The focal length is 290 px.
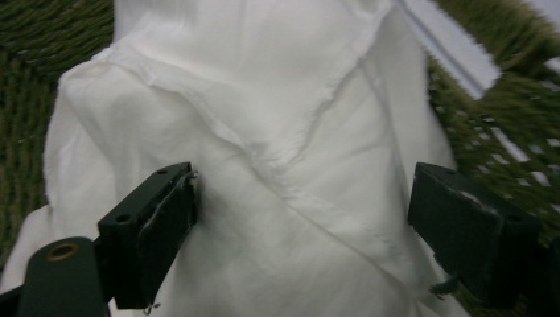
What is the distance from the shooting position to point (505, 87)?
13.8 centimetres

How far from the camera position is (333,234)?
0.107 meters

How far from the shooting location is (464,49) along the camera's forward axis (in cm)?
23.0

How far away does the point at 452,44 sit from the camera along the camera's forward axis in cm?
23.4

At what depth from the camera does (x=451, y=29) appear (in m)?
0.239

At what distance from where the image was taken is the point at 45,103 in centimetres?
27.0
